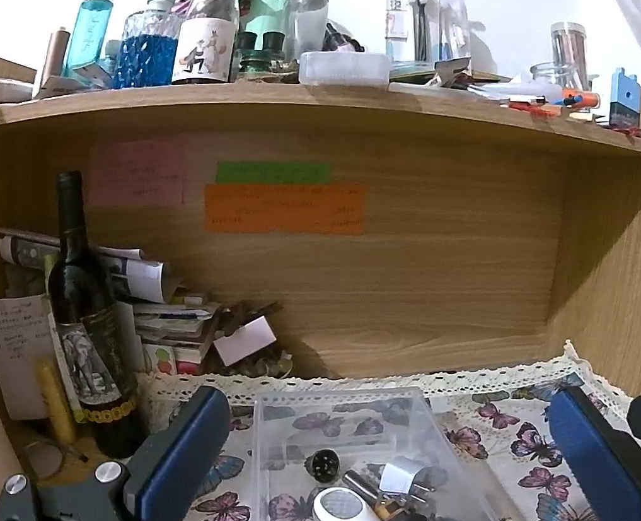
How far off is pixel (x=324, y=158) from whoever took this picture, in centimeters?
48.1 centimetres

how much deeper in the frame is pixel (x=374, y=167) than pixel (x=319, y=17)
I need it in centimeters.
13.8 centimetres

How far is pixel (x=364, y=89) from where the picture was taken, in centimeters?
26.1 centimetres

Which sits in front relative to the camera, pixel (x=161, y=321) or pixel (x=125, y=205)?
pixel (x=161, y=321)

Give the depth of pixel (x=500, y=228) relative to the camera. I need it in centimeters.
51.6 centimetres

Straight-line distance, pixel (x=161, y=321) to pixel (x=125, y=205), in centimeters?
18.2 centimetres

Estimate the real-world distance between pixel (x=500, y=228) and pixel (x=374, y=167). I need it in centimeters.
20.7 centimetres

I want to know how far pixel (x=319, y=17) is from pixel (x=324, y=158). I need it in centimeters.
18.1 centimetres

